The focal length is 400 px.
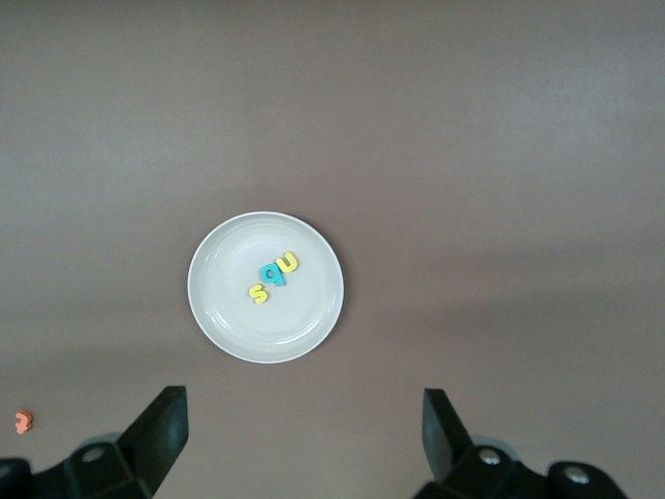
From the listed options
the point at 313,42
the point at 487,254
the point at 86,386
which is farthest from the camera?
the point at 86,386

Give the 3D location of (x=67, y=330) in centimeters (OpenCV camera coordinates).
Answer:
(-37.0, 10.9, 55.0)

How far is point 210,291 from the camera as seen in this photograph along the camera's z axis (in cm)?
52.8

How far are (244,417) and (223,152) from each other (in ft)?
1.200

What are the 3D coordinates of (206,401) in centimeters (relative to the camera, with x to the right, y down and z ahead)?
(-18.2, 21.3, 56.5)

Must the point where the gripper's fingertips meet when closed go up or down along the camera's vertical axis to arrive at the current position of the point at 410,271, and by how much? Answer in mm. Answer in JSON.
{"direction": "up", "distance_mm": 32}

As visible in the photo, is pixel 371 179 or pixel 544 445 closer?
pixel 371 179

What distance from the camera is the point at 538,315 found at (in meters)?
0.537

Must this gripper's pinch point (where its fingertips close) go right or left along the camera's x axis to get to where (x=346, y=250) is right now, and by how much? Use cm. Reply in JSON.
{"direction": "right", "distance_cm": 2.6}

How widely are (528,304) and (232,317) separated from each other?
1.300ft

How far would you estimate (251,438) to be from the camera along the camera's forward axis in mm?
572

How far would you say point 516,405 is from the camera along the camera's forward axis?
557mm

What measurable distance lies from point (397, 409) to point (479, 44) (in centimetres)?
48.6

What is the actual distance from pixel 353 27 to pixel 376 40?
31 mm

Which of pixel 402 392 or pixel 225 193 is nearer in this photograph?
pixel 225 193

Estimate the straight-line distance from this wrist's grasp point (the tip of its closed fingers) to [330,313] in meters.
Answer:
0.363

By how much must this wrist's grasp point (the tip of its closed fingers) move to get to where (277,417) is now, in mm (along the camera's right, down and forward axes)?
(-70, 175, 403)

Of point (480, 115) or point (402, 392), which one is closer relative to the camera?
point (480, 115)

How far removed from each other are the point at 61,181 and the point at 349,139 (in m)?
0.376

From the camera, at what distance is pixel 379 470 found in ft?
1.892

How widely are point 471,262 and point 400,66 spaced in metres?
0.263

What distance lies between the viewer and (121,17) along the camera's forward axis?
1.589 ft

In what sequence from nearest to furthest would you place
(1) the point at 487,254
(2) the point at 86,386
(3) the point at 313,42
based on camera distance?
(3) the point at 313,42
(1) the point at 487,254
(2) the point at 86,386

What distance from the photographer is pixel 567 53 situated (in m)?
0.484

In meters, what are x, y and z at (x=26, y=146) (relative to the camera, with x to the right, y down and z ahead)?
(-0.396, -0.135, 0.510)

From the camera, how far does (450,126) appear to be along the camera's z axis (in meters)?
0.500

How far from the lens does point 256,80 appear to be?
1.620ft
